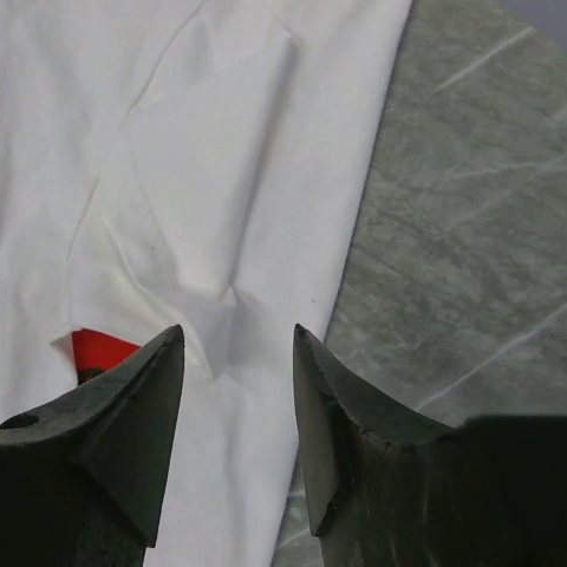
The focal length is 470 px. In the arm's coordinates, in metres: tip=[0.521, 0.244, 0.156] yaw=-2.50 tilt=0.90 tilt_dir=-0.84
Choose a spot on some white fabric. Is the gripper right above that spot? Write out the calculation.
White fabric: pixel (161, 170)
Where the gripper would land: (269, 316)
Gap right in the image ≈ -0.067 m
Gap up in the image ≈ 0.090 m
Image right, in the arm's axes = (cos(yaw), sin(yaw)) = (cos(-2.50), sin(-2.50)) = (-0.801, -0.598)
Image up, in the arm's axes = (-sin(yaw), cos(yaw)) = (0.598, -0.801)
Move = gap right · image right + gap up · image up = -0.067 · (-0.801, -0.598) + 0.090 · (0.598, -0.801) = (0.107, -0.032) m
Target = tip + move = (0.521, 0.244) + (0.107, -0.032) = (0.628, 0.212) m
Distance to move = √(0.107² + (-0.032)²) = 0.112 m
Lined up (within 0.02 m)? 0.112 ≥ 0.02, so no
